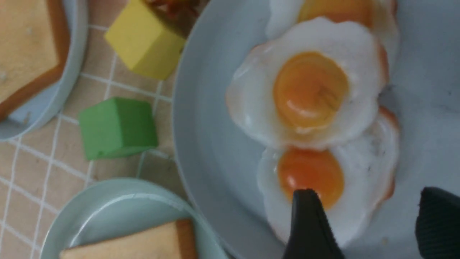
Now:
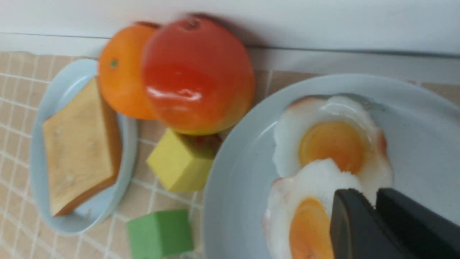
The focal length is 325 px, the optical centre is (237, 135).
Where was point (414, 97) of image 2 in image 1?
out of view
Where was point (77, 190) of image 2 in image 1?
[12, 86]
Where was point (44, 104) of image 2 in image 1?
out of view
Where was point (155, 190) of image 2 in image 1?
[110, 83]
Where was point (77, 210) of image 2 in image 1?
[11, 115]
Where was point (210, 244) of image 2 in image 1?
[181, 132]
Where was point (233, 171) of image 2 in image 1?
[210, 52]
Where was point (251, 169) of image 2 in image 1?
[231, 49]
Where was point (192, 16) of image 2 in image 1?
out of view
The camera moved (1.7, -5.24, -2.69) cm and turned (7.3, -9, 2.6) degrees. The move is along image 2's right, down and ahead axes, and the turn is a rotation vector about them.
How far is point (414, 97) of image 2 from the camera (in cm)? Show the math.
In image 1: out of view, so can't triangulate
Estimated depth ≈ 16.9 cm
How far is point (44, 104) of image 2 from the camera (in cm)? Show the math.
In image 1: out of view, so can't triangulate
Estimated depth ≈ 40.1 cm
